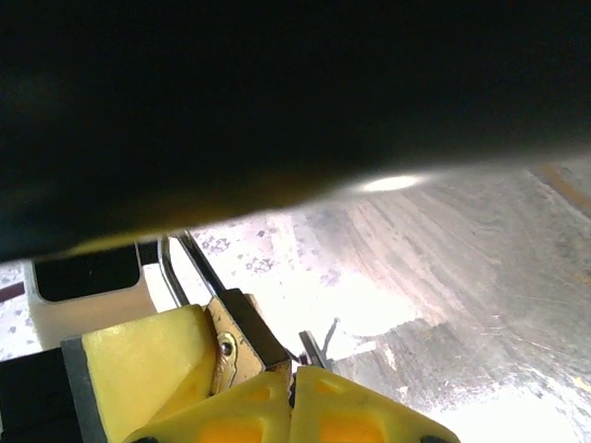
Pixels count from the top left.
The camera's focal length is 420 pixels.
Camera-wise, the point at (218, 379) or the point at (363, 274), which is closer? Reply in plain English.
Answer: The nearer to the camera, of the point at (218, 379) and the point at (363, 274), is the point at (218, 379).
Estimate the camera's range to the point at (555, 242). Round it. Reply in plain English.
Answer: The point at (555, 242) lies at roughly 8 centimeters from the camera.
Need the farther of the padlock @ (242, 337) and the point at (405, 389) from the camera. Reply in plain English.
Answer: Of the two, the padlock @ (242, 337) and the point at (405, 389), the farther is the point at (405, 389).
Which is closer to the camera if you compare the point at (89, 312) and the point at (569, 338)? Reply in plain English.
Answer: For the point at (89, 312) versus the point at (569, 338), closer to the camera is the point at (569, 338).
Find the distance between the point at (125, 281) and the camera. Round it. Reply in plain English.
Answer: The distance between the lens and the point at (125, 281) is 18 centimeters.
